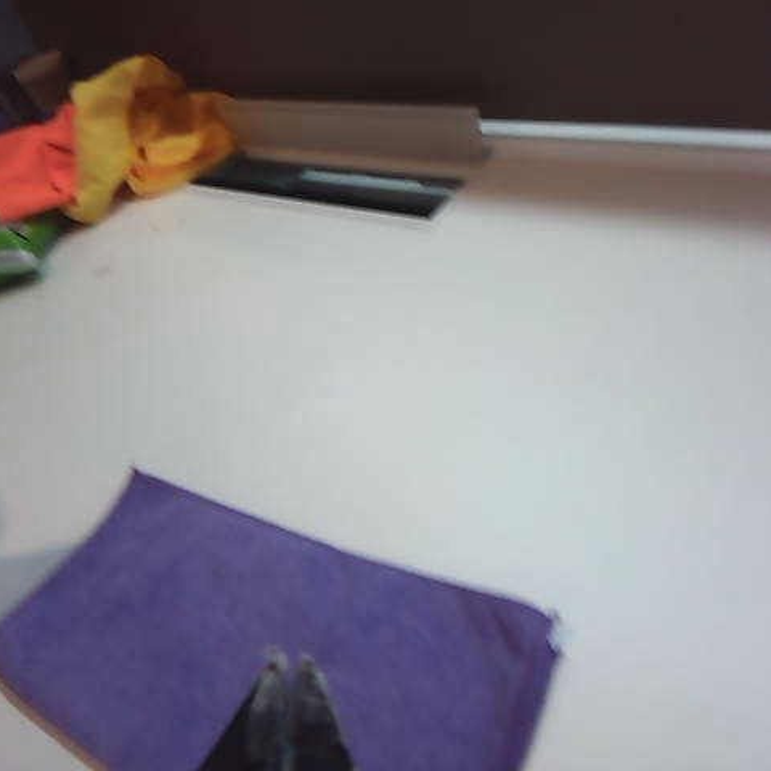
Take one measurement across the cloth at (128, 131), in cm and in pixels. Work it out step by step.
True span ≈ 17.9 cm
Edge pixels: (78, 153), (214, 96)
Span in the image = √((214 - 78)² + (153 - 96)²) = 147 px
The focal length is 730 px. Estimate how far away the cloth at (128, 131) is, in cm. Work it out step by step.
Depth = focal length × true span / span in the image = 730 × 17.9 / 147 = 88.9 cm
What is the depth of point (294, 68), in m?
0.787
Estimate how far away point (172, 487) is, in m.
0.499
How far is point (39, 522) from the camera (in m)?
0.514
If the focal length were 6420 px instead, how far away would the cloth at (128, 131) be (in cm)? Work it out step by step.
Depth = focal length × true span / span in the image = 6420 × 17.9 / 147 = 781.8 cm
